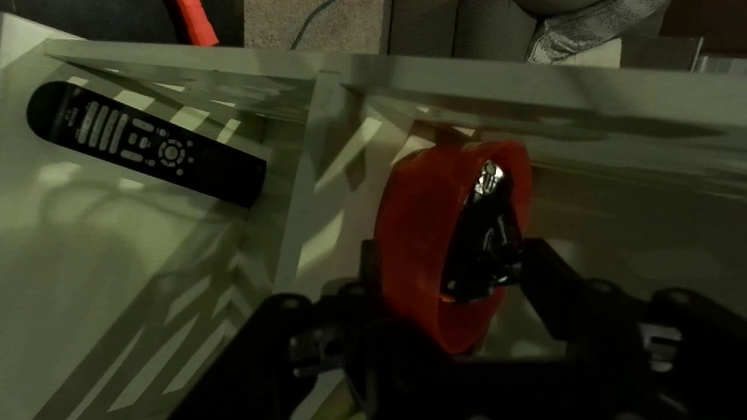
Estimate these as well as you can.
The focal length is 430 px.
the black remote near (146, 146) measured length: 23.6 cm.
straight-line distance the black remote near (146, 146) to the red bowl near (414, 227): 30.8 cm.
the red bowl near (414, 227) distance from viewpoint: 20.3 cm.
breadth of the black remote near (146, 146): 5.4 cm.
